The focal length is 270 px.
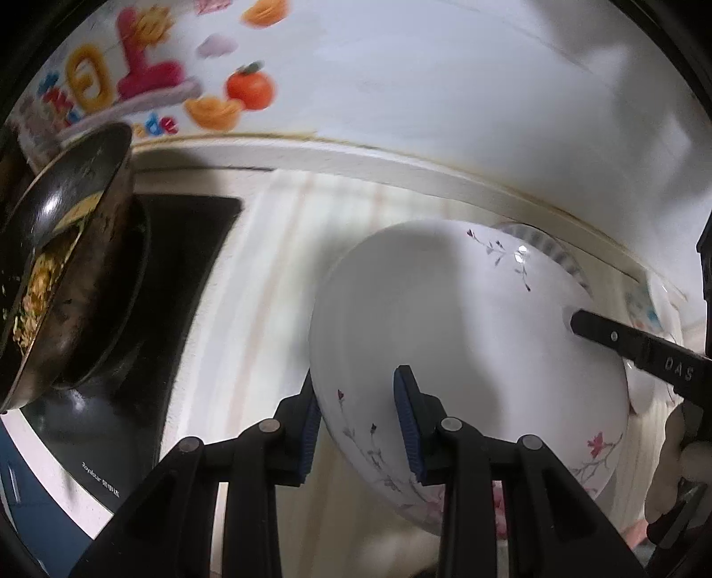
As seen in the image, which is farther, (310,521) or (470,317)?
(310,521)

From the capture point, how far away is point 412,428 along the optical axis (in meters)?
0.078

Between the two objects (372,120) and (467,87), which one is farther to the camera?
(372,120)

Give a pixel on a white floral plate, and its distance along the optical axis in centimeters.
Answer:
(467, 356), 15.1 centimeters

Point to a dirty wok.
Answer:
[67,276]

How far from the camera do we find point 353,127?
0.995 ft

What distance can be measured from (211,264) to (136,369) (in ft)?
0.520

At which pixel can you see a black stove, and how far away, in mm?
(169,285), 274 mm

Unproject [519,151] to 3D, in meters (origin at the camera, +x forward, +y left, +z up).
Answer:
(0.268, -0.205, 0.190)

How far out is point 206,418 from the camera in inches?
9.03

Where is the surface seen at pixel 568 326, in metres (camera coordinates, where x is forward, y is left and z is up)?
(0.152, -0.150, -0.019)

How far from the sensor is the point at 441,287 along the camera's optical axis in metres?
0.157

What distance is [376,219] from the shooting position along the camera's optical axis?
0.334 meters

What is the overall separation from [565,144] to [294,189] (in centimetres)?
36.7

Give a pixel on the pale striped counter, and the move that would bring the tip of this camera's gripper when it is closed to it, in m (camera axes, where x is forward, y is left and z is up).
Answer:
(267, 311), offset (0.148, 0.096, 0.022)

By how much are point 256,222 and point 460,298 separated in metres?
0.267

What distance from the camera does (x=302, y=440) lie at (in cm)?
7.3

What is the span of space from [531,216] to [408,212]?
0.654ft

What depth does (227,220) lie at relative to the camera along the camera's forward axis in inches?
12.39

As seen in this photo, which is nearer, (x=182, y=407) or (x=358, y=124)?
(x=182, y=407)

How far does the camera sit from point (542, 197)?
0.320 meters
